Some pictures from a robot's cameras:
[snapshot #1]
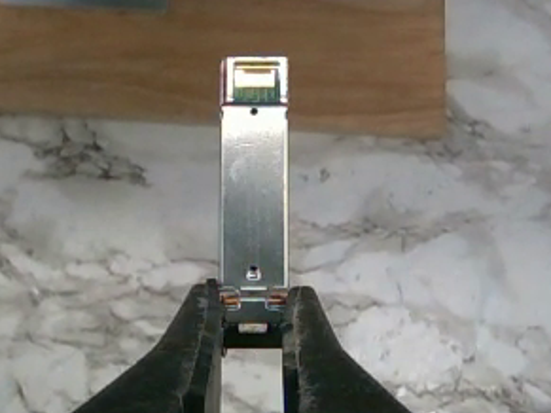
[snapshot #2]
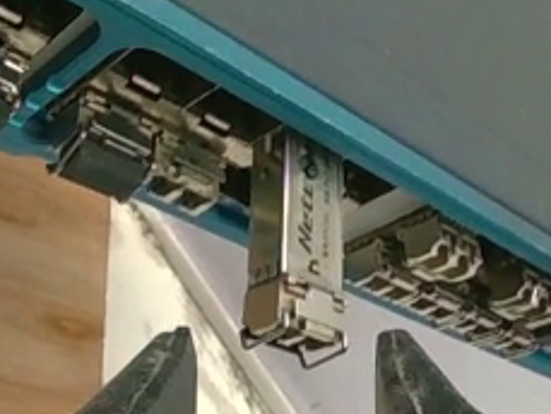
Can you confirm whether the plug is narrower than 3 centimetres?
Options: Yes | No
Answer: Yes
